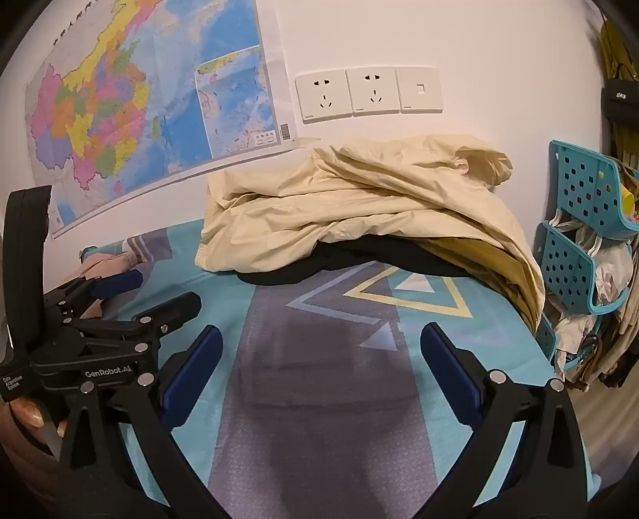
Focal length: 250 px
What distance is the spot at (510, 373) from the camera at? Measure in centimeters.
15 cm
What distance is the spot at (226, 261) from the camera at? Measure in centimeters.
32 cm
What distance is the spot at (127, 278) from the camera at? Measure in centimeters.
18 cm
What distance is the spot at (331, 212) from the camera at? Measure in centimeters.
28 cm
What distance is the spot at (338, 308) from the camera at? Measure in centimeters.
25 cm
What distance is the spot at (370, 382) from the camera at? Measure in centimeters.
17 cm
